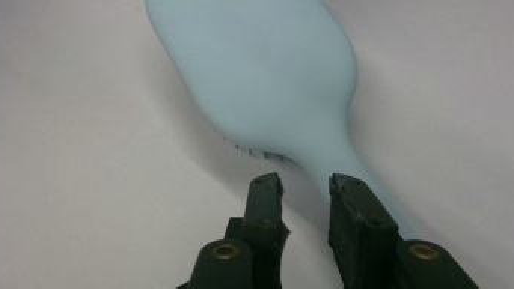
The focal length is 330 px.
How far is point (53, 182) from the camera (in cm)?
17.2
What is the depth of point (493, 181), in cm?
14.4
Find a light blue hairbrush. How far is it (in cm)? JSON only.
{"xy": [260, 51], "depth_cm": 13.4}
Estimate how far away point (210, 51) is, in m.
0.137
